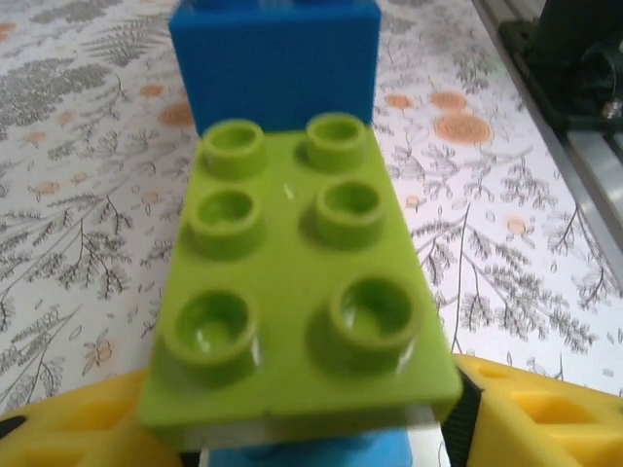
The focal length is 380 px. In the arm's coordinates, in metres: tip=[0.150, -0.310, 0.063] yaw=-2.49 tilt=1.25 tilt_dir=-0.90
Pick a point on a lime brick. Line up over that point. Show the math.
Lime brick: pixel (297, 282)
Going straight down, the gripper lands at: (322, 372)
Gap right in the picture ≈ -0.001 m
Gap up in the picture ≈ -0.010 m (measured in the arm's xy plane; from this camera angle, the point appears above the landing spot)
Picture right, in the arm's axes = (cos(yaw), sin(yaw)) = (cos(-2.49), sin(-2.49)) = (-0.795, -0.606)
Picture up, in the arm's axes = (-sin(yaw), cos(yaw)) = (0.606, -0.795)
Move = gap right · picture right + gap up · picture up = -0.001 · (-0.795, -0.606) + (-0.010) · (0.606, -0.795) = (-0.005, 0.009) m
New position = tip + move = (0.150, -0.310) + (-0.005, 0.009) = (0.145, -0.301) m
Distance to move = √((-0.005)² + 0.009²) = 0.010 m
Already lined up (within 0.02 m)? 0.010 < 0.02, so yes
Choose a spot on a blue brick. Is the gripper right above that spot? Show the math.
Blue brick: pixel (275, 63)
Going straight down, the gripper lands at: (322, 372)
Gap right in the picture ≈ -0.005 m
Gap up in the picture ≈ 0.025 m
Picture right, in the arm's axes = (cos(yaw), sin(yaw)) = (cos(-2.49), sin(-2.49)) = (-0.795, -0.606)
Picture up, in the arm's axes = (-sin(yaw), cos(yaw)) = (0.606, -0.795)
Move = gap right · picture right + gap up · picture up = -0.005 · (-0.795, -0.606) + 0.025 · (0.606, -0.795) = (0.019, -0.017) m
New position = tip + move = (0.150, -0.310) + (0.019, -0.017) = (0.169, -0.327) m
Distance to move = √(0.019² + (-0.017)²) = 0.025 m
Lined up (within 0.02 m)? 0.025 ≥ 0.02, so no
